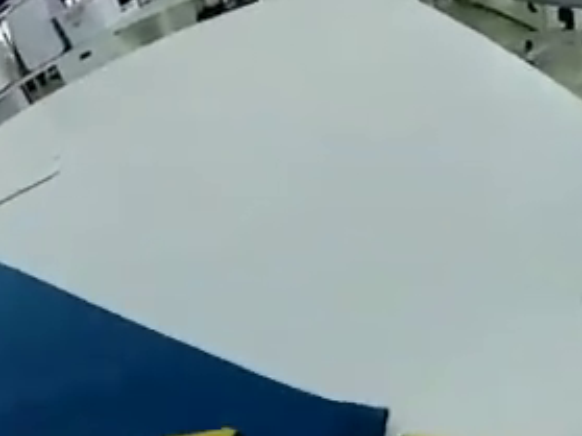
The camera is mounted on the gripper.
Pixel (243, 397) is at a depth of 15 centimeters.
The blue sleeve at pixel (101, 374) is at a depth of 19 centimeters.
The table at pixel (497, 218) is at a depth of 19 centimeters.
Pixel (161, 303) is at a depth of 21 centimeters.
